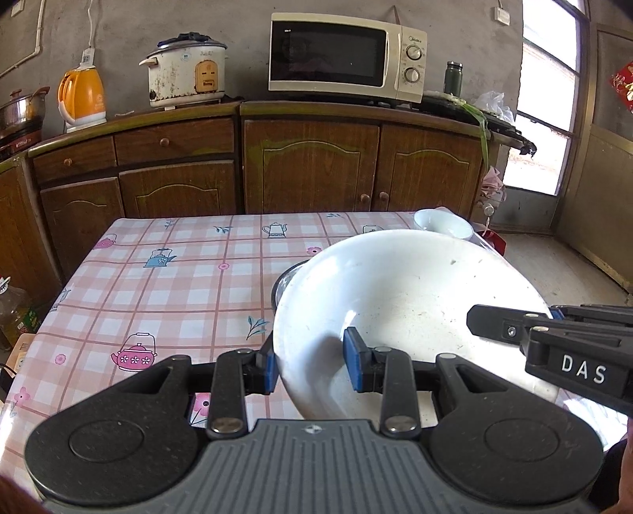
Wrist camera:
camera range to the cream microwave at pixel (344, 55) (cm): 67
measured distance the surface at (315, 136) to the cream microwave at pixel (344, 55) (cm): 27
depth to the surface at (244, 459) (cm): 5
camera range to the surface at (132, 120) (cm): 62
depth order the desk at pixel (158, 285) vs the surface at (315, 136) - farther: surface at (315, 136)
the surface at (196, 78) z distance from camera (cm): 71
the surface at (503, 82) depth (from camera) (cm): 105
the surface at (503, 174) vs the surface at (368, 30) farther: surface at (503, 174)
